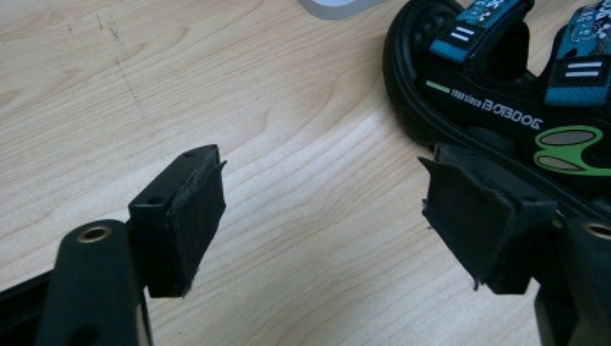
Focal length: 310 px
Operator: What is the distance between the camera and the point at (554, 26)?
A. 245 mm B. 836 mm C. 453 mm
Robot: A.
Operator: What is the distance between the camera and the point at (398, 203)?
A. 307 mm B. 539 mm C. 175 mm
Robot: C.
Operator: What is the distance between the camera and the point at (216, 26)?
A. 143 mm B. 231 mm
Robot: B.
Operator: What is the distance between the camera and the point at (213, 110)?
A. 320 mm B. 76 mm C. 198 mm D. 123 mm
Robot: C.
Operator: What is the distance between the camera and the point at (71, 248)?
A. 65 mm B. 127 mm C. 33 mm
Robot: A.
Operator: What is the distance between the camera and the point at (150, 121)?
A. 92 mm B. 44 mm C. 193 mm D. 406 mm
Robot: C.
